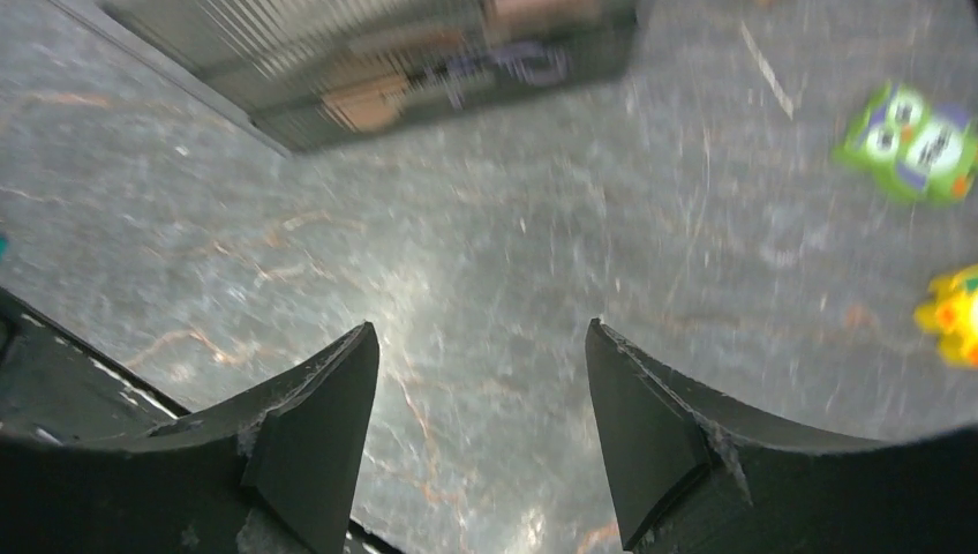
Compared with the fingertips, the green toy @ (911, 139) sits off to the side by 250mm right.
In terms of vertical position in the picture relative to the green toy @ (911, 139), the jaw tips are further down.
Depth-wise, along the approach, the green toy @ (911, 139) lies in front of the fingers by 164mm.
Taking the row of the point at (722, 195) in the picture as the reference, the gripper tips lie below it.
